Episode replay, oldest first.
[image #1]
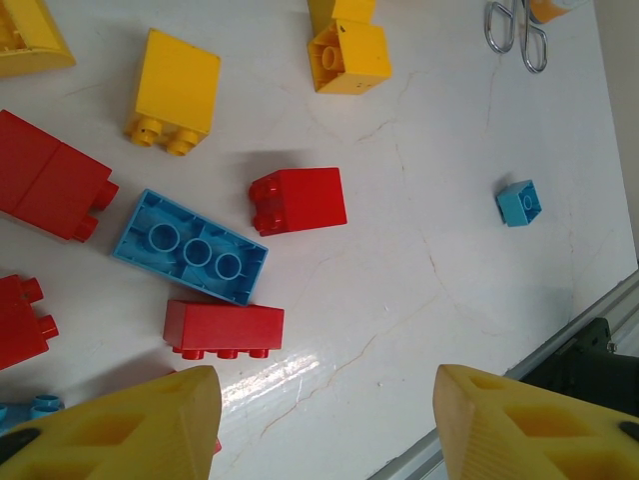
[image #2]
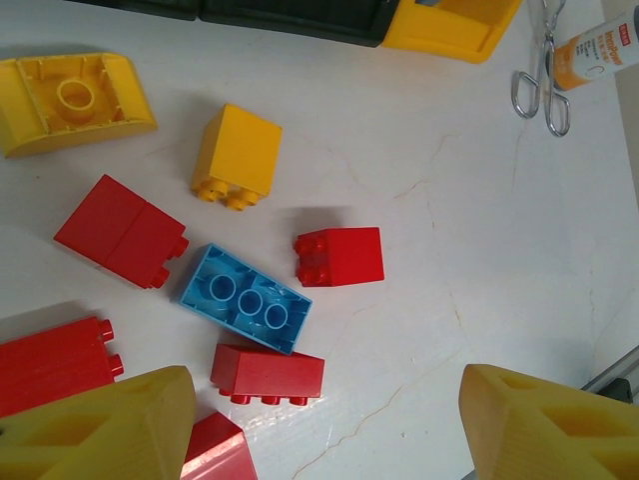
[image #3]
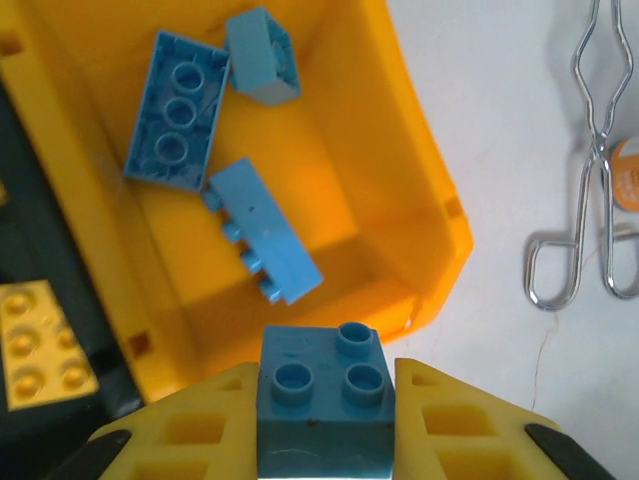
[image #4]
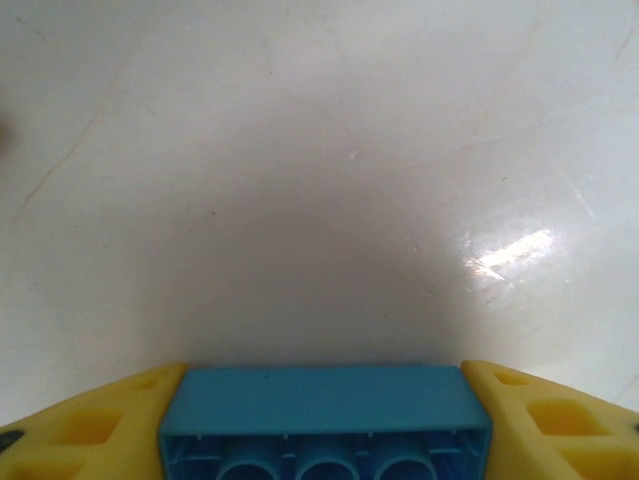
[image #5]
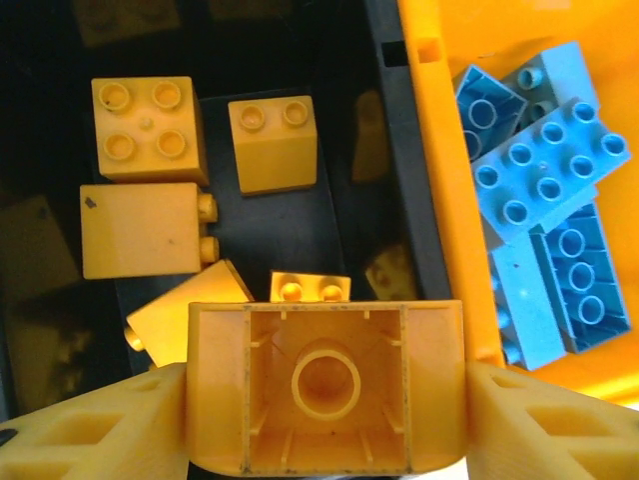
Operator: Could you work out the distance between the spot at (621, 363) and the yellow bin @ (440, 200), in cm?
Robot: Roughly 13.3 cm.
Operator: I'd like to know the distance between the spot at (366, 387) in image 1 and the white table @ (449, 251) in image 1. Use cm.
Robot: Roughly 12.8 cm.
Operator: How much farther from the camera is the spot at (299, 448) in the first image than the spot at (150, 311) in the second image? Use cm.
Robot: 3.7 cm.
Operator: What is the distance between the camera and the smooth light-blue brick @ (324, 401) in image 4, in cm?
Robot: Roughly 7.9 cm.
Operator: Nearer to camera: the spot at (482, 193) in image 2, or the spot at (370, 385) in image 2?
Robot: The spot at (370, 385) in image 2.
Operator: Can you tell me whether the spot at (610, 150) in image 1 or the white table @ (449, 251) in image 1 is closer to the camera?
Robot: The white table @ (449, 251) in image 1.
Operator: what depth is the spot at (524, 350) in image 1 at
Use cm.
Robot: Roughly 36.7 cm.
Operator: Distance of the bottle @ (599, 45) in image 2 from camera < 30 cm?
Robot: Nope.
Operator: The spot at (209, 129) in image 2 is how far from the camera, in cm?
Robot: Roughly 20.4 cm.
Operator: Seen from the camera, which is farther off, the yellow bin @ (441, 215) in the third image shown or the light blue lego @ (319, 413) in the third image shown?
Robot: The yellow bin.
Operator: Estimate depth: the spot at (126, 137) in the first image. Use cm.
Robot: Roughly 18.4 cm.
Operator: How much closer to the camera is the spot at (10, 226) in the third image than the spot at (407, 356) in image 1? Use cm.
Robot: 11.3 cm.
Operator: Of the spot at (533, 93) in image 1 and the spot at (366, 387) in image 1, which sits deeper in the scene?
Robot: The spot at (533, 93) in image 1.
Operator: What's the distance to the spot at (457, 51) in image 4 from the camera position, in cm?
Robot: Roughly 7.8 cm.
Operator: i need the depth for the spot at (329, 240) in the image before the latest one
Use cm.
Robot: Roughly 8.8 cm.
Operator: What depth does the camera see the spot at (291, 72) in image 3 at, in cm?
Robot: Roughly 18.7 cm.
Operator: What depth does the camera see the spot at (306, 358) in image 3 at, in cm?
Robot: Roughly 9.2 cm.
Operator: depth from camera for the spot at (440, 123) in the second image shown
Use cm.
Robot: Roughly 32.6 cm.
